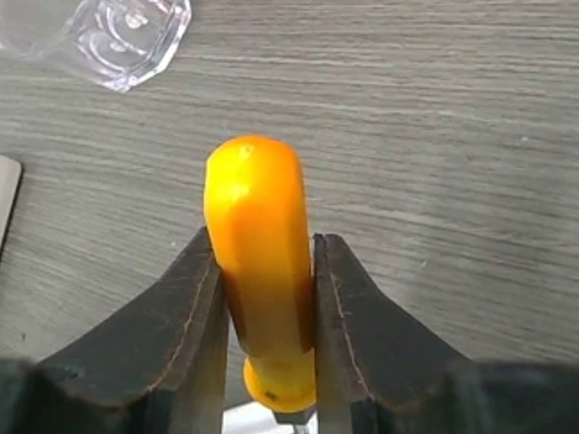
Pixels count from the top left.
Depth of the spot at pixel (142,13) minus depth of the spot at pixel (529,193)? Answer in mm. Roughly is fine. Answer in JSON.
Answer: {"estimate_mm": 76}
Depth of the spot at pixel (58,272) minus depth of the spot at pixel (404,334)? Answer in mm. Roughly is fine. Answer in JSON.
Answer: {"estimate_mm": 223}
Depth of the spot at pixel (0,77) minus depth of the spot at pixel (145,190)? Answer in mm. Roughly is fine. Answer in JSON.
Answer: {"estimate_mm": 81}
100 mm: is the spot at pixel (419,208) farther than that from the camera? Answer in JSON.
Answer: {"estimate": true}
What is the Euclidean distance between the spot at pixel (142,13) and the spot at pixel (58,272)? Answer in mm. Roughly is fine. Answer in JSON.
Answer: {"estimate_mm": 121}
